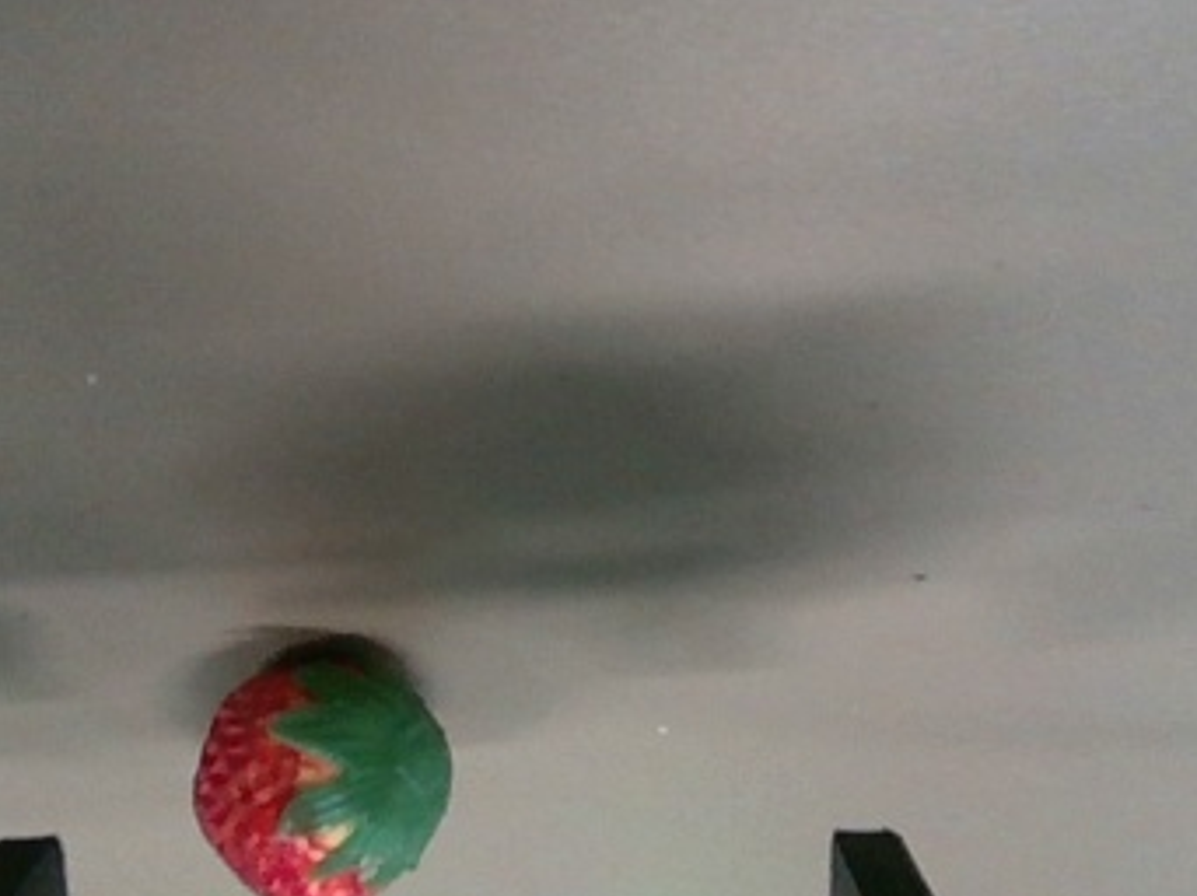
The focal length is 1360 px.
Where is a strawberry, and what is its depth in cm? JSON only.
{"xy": [327, 771], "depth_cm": 16.6}
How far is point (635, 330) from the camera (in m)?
0.142
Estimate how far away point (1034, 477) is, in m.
0.161
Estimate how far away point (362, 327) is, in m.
0.140
